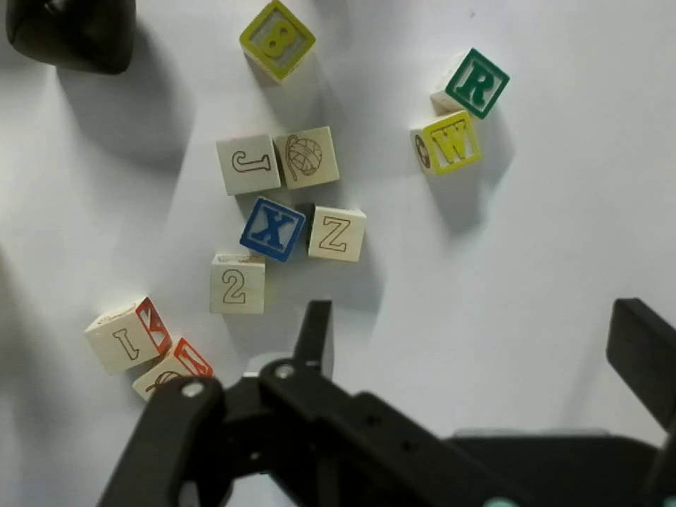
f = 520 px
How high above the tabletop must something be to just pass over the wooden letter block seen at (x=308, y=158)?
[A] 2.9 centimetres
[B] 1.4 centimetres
A
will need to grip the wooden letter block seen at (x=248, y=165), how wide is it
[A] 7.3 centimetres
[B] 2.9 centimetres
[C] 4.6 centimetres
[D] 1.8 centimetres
B
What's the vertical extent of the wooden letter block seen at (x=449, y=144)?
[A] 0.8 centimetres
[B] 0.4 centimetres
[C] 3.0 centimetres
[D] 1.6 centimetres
C
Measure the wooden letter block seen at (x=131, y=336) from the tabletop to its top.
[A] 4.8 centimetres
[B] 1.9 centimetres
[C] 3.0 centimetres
C
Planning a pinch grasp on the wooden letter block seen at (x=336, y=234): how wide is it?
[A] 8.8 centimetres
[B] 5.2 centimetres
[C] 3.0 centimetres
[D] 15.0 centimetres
C
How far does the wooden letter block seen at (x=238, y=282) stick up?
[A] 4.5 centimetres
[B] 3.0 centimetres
B
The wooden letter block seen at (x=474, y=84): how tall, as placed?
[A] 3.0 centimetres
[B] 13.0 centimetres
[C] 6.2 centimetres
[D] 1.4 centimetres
A
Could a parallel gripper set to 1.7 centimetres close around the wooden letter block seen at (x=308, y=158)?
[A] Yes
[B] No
B
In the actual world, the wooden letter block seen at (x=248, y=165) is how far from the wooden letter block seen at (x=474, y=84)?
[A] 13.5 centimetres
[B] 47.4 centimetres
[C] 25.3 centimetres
A
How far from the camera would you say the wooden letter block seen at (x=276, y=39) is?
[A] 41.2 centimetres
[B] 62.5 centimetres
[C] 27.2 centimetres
C
